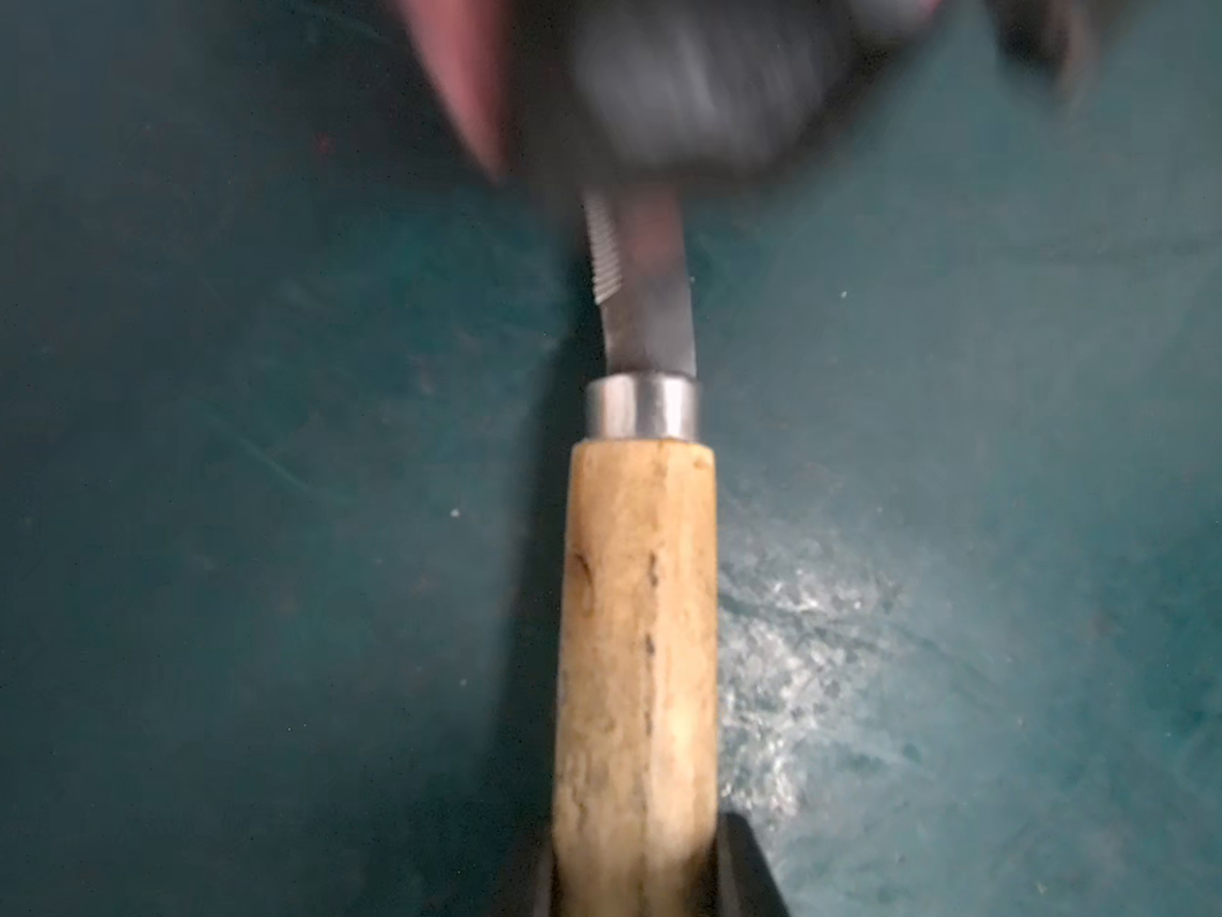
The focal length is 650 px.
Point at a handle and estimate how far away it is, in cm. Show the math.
Pixel: (640, 736)
Edges: (556, 766), (716, 769)
Apparent size = sqrt((716 - 556)^2 + (769 - 766)^2) = 160 px
True size: about 1.9 cm
Depth = focal length * true size / apparent size = 650 * 1.9 / 160 = 7.7 cm
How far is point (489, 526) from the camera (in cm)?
9.5
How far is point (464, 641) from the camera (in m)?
0.093
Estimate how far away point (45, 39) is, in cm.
8.4
